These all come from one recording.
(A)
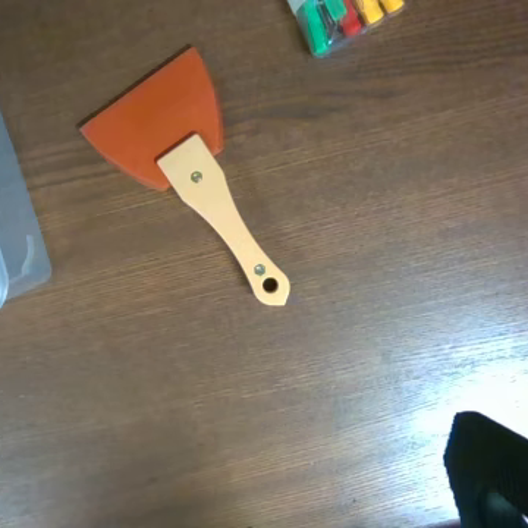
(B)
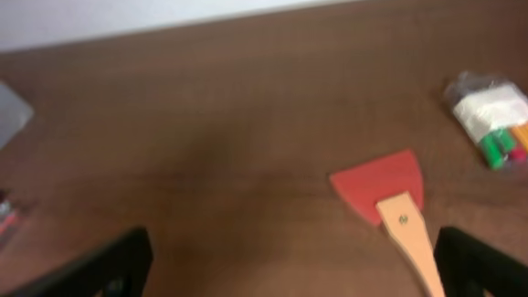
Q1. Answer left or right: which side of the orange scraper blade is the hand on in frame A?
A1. right

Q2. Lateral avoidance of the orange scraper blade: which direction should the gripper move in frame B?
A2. left

